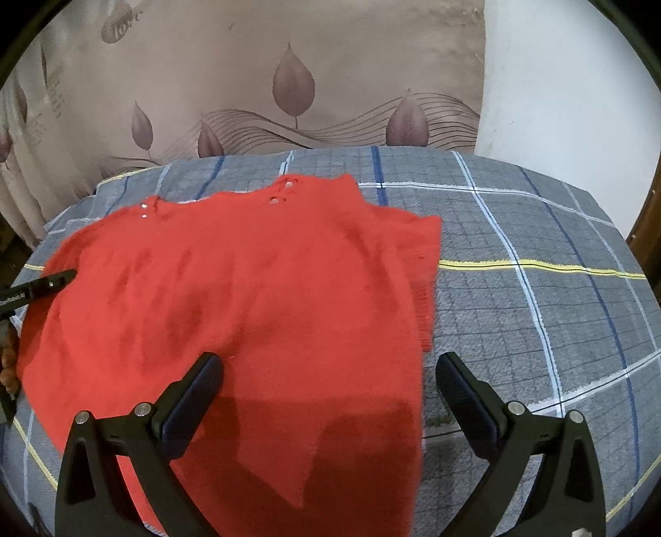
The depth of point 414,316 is 0.114 m.
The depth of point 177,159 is 0.330 m.
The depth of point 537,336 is 0.122 m.
